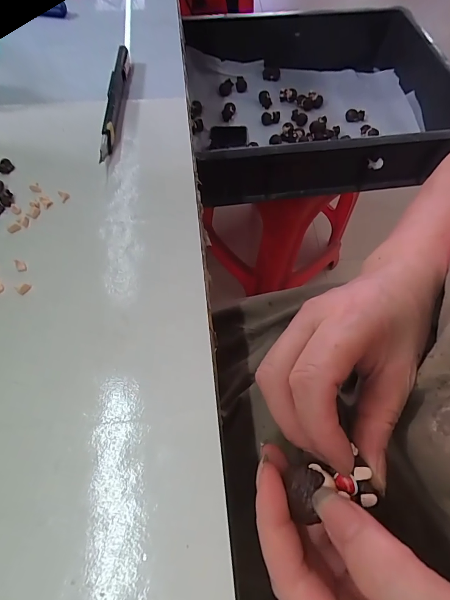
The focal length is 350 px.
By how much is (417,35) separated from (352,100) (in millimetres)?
213

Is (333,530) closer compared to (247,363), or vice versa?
(333,530)

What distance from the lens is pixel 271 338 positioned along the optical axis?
0.331m

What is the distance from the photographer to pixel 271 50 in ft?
2.429

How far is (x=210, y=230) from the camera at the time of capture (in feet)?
3.184

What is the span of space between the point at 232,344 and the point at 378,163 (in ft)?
1.493

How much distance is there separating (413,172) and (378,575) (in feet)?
2.188

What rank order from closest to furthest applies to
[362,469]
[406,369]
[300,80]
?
[362,469]
[406,369]
[300,80]

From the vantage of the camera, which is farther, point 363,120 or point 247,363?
point 363,120

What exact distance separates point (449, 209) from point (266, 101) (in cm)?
61.5

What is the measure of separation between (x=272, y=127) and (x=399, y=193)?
288mm

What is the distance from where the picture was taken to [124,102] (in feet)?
0.970

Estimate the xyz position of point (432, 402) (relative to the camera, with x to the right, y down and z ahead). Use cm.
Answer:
(10.3, 5.1, 17.2)

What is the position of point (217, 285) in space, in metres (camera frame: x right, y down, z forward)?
(-0.022, -0.044, 1.029)

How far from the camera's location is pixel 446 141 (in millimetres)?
572

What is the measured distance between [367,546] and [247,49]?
868mm

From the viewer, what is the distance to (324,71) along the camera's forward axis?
0.824m

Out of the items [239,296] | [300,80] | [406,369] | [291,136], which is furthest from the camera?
[239,296]

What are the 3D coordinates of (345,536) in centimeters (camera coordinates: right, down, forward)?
(4.6, 9.1, 13.4)

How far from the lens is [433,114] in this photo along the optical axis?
0.733 meters

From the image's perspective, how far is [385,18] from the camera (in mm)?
730

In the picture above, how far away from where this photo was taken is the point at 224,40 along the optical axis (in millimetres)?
729

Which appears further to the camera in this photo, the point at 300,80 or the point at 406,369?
the point at 300,80
